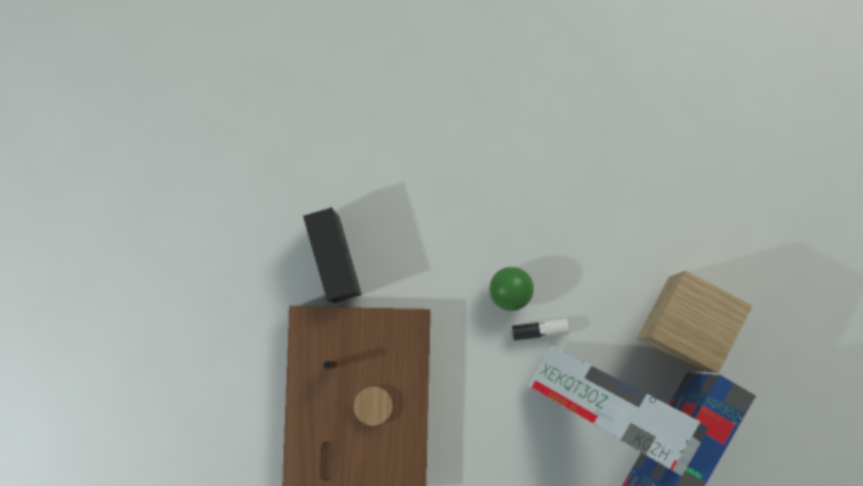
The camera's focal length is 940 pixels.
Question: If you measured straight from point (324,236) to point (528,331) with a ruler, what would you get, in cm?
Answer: 19.8

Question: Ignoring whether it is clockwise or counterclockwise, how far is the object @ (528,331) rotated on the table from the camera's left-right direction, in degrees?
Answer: 7

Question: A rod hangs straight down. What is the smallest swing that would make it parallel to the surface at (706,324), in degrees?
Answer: 90

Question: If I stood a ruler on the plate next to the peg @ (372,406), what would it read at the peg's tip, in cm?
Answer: 0.8

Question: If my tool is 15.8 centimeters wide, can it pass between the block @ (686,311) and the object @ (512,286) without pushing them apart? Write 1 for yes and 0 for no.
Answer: 0

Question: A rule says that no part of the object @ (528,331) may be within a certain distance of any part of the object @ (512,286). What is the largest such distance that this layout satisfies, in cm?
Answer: 1.4

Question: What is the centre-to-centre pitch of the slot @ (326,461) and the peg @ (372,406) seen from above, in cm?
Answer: 6.3

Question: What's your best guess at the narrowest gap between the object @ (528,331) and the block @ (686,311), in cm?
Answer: 6.2

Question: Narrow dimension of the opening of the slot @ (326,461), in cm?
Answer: 1.0

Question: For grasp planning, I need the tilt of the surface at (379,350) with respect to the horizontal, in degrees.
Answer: 0

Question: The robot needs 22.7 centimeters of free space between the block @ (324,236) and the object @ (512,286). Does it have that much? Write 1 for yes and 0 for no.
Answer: 0

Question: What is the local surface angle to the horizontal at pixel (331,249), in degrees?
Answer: 0

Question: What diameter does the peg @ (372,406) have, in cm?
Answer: 3.3

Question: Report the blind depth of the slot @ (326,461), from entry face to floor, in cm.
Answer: 0.5

